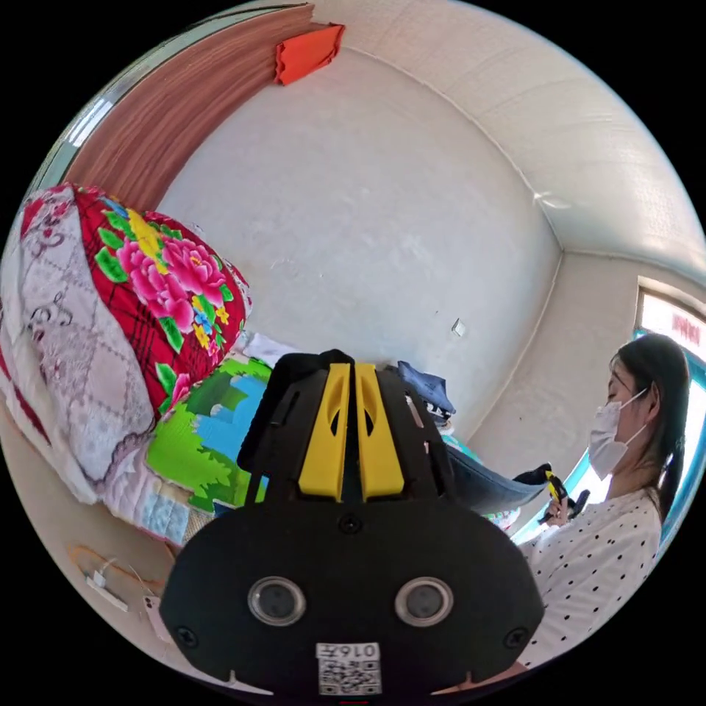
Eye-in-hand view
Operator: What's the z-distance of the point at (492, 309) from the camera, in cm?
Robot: 127.2 centimeters
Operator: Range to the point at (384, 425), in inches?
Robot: 3.2 inches
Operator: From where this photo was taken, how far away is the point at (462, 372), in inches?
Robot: 55.5 inches
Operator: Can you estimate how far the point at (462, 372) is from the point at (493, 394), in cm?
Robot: 54.7 centimeters
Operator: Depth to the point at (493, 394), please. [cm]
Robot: 161.5 centimeters
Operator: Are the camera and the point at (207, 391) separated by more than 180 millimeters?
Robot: yes
